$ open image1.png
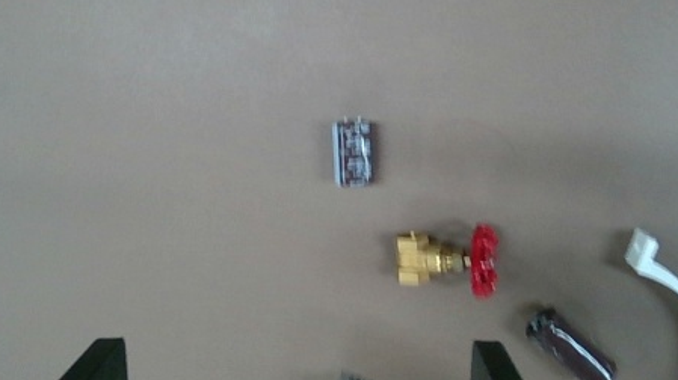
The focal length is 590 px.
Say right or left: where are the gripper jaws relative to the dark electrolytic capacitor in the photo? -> left
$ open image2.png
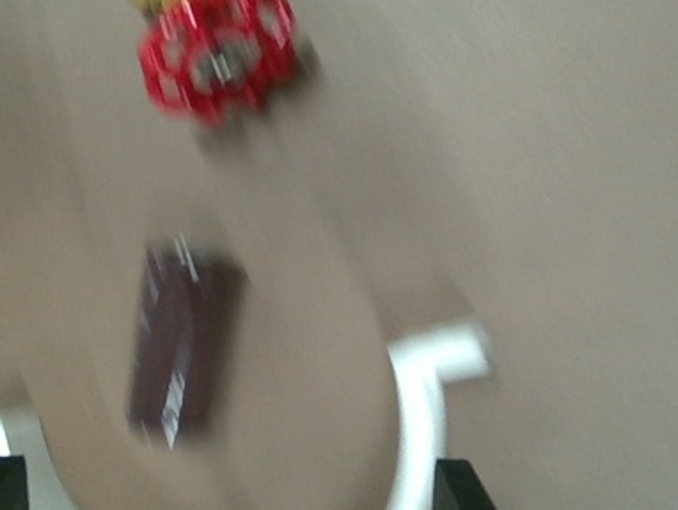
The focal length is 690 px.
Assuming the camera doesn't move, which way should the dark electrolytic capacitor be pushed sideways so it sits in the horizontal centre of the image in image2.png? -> right
